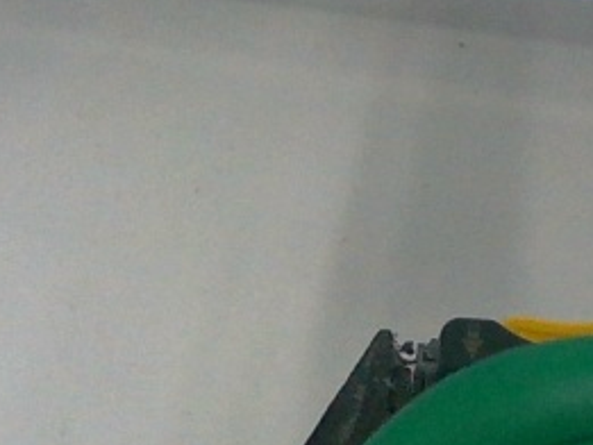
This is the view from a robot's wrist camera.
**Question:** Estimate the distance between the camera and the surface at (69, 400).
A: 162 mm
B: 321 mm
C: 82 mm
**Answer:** B: 321 mm

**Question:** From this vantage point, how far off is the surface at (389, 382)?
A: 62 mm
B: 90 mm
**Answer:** B: 90 mm

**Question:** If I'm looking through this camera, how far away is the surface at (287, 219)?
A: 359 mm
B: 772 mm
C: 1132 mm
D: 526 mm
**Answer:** A: 359 mm

